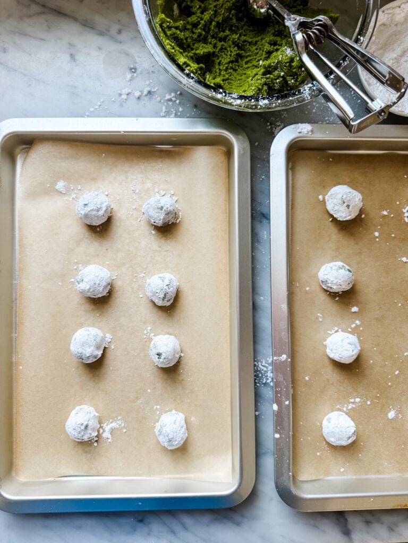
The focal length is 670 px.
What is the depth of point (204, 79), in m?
0.70
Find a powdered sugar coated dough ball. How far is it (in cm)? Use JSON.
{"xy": [87, 344], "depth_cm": 71.7}
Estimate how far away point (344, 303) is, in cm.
74.6
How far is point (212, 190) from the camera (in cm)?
74.6
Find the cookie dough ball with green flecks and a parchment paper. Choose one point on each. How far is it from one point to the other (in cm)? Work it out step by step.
Cookie dough ball with green flecks: at (336, 277), depth ≈ 72.5 cm
Parchment paper: at (124, 312), depth ≈ 74.3 cm
Offset across the image ≈ 23.4 cm
Depth offset = 74.3 − 72.5 = 1.8 cm
Distance = √(offset across the image² + depth offset²) = √(23.4² + 1.8²) = 23.5 cm
